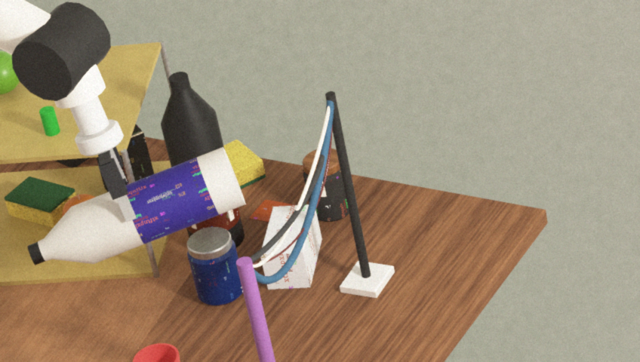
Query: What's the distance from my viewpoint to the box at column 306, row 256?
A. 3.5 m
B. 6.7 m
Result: A.
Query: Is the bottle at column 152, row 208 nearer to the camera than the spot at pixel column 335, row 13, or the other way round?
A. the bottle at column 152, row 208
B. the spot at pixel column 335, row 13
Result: A.
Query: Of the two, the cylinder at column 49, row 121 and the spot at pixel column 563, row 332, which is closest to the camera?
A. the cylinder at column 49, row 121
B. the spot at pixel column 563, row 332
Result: A.
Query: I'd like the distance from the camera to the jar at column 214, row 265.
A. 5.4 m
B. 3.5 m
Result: B.
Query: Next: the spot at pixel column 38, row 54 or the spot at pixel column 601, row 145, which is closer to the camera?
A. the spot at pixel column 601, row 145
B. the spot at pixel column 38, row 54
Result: B.
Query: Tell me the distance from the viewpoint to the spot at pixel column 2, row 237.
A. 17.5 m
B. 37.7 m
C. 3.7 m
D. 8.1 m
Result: C.
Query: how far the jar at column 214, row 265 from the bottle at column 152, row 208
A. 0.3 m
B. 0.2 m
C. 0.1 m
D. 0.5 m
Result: A.
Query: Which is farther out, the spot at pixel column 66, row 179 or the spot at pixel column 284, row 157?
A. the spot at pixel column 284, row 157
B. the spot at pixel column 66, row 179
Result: A.
